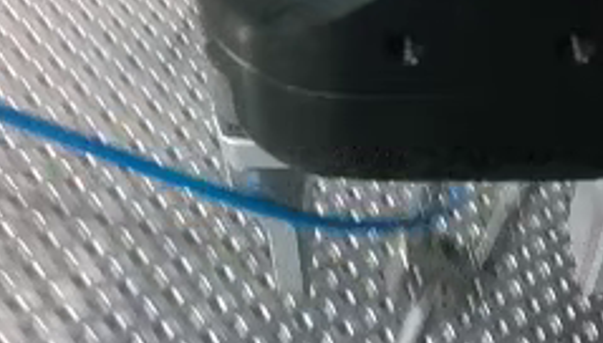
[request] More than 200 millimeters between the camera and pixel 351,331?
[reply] Yes.
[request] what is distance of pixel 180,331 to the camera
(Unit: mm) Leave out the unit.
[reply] 340
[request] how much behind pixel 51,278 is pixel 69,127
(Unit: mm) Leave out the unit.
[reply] 81
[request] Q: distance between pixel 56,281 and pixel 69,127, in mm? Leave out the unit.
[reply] 110
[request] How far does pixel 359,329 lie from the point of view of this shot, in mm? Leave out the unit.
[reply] 359
